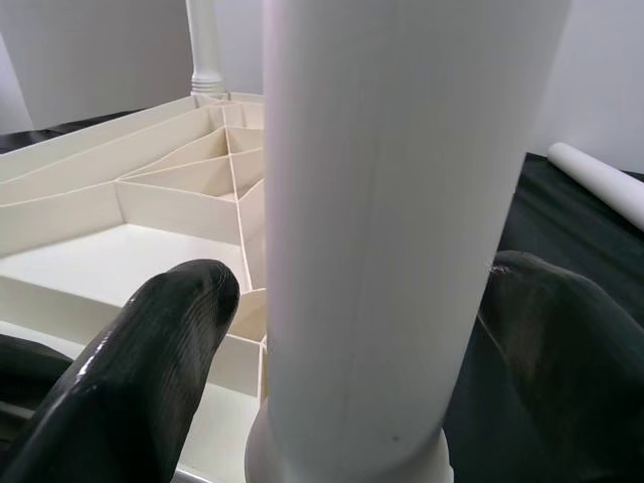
the point at (621,48) camera range: 366 millimetres
the point at (371,434) camera range: 66 millimetres
the point at (122,339) camera range: 61 millimetres
the point at (576,158) camera range: 377 millimetres
the point at (597,91) camera range: 388 millimetres
the point at (61,271) camera range: 247 millimetres
sensor-to-point at (101,342) distance: 61 millimetres
